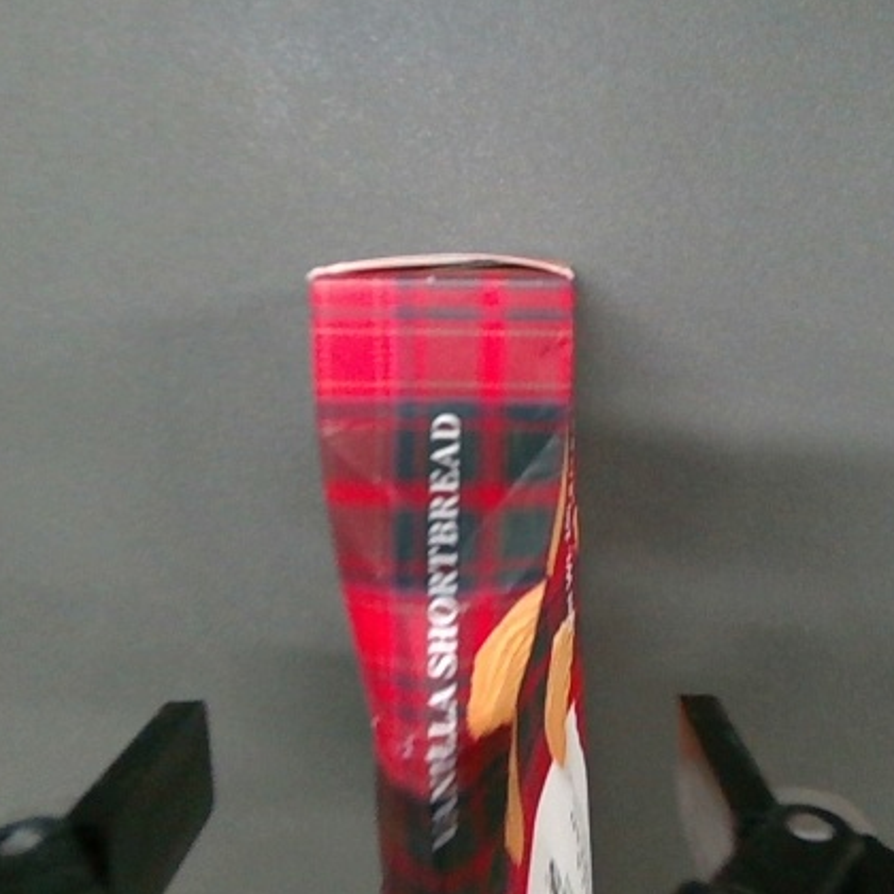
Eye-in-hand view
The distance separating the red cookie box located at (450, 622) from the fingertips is 0.042 meters.
